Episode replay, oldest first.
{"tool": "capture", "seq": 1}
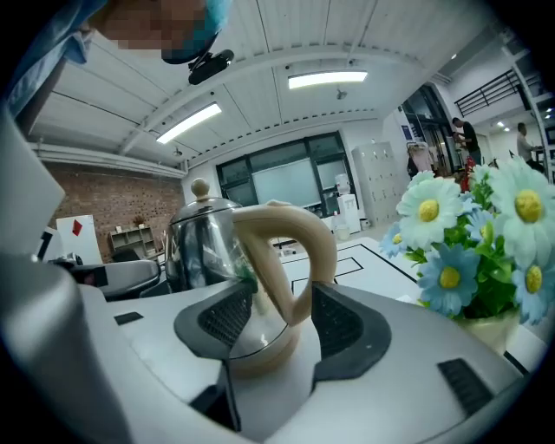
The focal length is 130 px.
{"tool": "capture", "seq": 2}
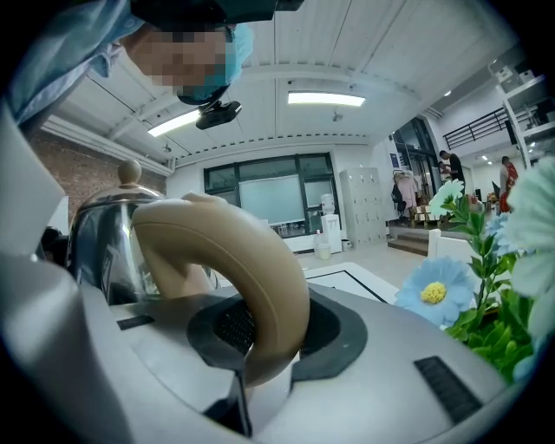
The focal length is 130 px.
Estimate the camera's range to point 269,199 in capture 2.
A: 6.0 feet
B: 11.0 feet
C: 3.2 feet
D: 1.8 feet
B
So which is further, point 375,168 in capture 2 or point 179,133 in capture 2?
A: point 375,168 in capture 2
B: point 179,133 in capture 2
A
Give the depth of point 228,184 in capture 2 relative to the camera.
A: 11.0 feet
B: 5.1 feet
A
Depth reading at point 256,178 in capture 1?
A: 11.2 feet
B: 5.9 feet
A
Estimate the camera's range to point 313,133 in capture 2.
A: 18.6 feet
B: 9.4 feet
B
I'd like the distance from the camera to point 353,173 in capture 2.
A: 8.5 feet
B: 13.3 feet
A
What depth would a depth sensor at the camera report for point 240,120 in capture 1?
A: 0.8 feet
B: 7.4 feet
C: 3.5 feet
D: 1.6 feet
B
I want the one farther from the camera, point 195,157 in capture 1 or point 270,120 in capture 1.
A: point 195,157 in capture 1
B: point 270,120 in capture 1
A
